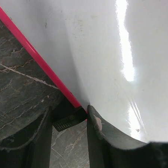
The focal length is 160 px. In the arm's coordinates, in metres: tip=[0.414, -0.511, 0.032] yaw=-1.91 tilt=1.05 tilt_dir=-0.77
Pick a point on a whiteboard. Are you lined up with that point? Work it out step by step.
Whiteboard: at (152, 56)
Going straight down, the gripper lands at: (65, 109)
Offset right in the picture ≈ 0.089 m
Offset up in the picture ≈ 0.055 m
Picture right, in the arm's axes = (cos(yaw), sin(yaw)) = (cos(-1.91), sin(-1.91)) = (-0.333, -0.943)
Picture up, in the arm's axes = (-sin(yaw), cos(yaw)) = (0.943, -0.333)
Move = offset right · picture right + offset up · picture up = 0.089 · (-0.333, -0.943) + 0.055 · (0.943, -0.333) = (0.022, -0.102) m
Target = tip + move = (0.414, -0.511) + (0.022, -0.102) = (0.436, -0.613) m
Distance to move = √(0.022² + (-0.102)²) = 0.104 m
Lined up (within 0.02 m)? 0.104 ≥ 0.02, so no
